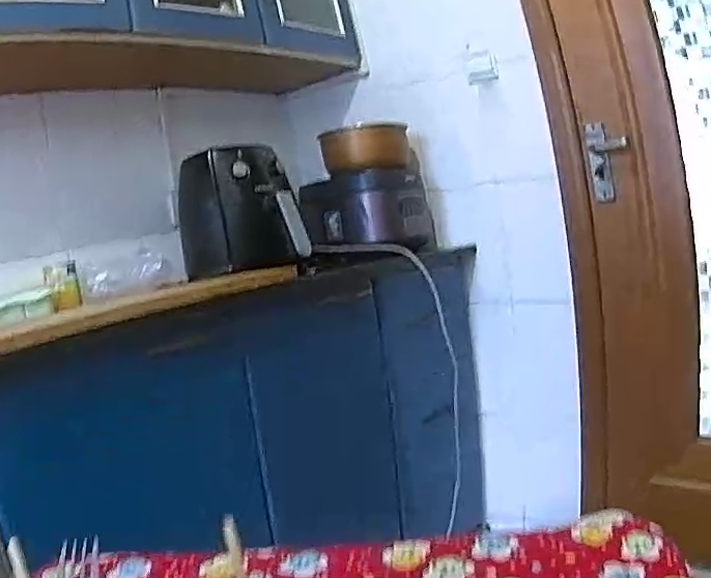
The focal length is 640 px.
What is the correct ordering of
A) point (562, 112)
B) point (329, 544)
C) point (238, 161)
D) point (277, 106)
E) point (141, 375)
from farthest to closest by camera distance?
point (277, 106)
point (562, 112)
point (238, 161)
point (329, 544)
point (141, 375)

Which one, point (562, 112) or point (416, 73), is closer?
point (562, 112)

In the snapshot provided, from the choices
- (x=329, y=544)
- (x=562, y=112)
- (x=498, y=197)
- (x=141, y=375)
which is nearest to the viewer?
(x=141, y=375)

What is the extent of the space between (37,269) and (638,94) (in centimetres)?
136.8

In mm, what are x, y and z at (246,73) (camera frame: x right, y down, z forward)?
(-258, -566, 1563)

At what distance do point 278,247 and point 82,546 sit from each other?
2.439 feet

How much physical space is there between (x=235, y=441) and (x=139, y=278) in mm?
391

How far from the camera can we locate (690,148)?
1.25m

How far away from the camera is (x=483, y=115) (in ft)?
5.03

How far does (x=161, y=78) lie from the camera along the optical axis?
1432 mm

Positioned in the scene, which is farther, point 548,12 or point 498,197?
point 498,197

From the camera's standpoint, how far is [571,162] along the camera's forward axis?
1415 mm

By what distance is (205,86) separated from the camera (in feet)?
5.30

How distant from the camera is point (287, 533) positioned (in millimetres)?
1082

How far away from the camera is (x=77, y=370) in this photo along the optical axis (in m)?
0.79

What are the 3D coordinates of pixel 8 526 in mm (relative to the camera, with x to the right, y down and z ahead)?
(-442, 291, 683)

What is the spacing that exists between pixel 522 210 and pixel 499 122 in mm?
223

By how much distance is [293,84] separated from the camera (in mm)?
1779

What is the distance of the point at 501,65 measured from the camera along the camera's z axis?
1.48 metres

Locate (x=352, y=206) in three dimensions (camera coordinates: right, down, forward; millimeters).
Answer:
(-3, -196, 1504)

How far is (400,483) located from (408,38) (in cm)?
112.9

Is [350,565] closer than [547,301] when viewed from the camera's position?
Yes

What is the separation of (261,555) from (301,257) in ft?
2.72
